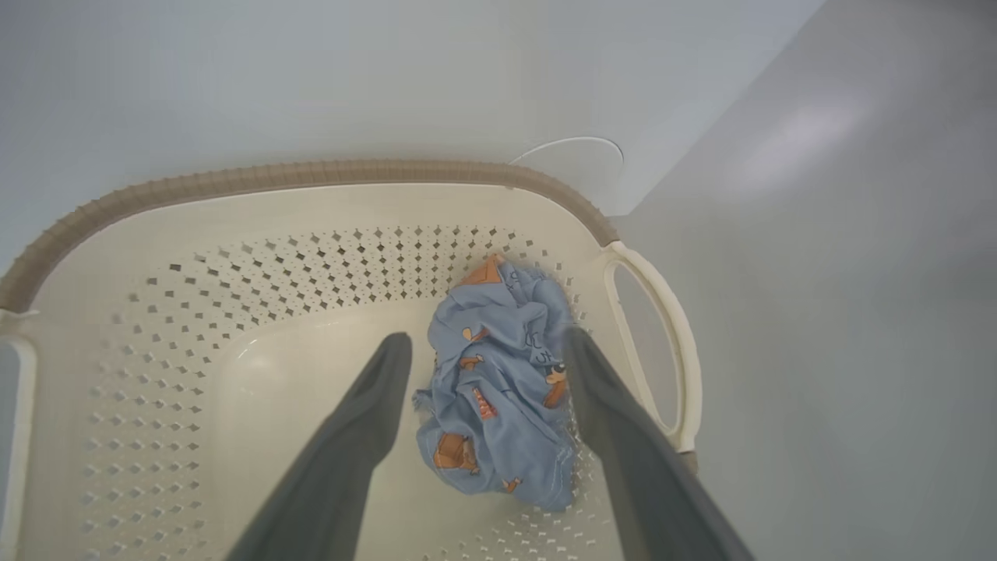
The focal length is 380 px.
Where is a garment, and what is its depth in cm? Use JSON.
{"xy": [493, 437], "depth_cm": 23.1}
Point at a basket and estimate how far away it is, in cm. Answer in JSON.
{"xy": [206, 298], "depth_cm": 23.3}
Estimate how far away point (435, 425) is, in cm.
24.3
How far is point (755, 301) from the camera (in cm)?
41.1
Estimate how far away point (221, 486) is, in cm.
24.9
